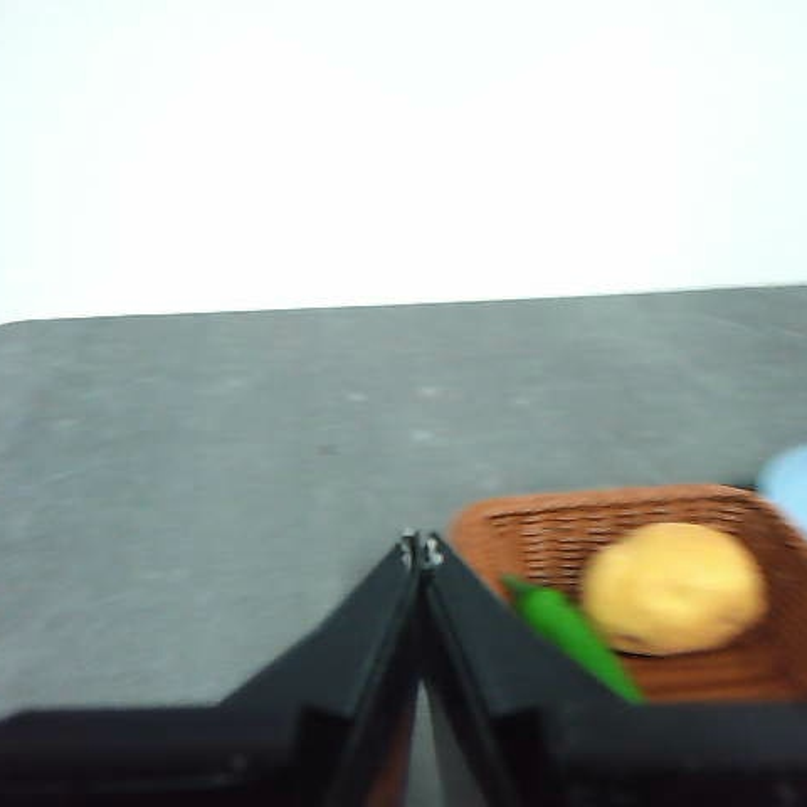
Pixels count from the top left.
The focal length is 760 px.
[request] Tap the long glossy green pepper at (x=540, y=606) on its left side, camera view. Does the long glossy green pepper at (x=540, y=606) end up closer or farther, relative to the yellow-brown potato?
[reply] Closer.
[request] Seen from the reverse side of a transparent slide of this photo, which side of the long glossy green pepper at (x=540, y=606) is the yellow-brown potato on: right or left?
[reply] Left.
